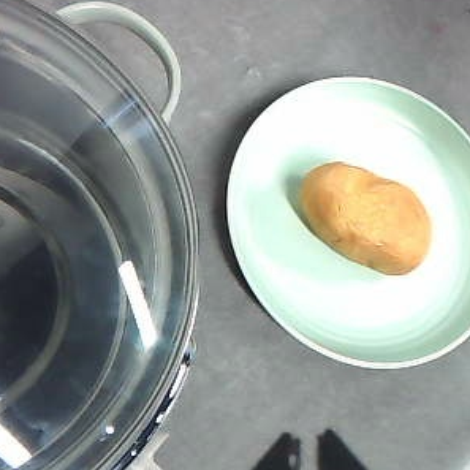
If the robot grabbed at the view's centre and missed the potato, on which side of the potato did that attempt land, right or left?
left
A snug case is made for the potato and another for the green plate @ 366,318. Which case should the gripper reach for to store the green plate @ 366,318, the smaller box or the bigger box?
the bigger box
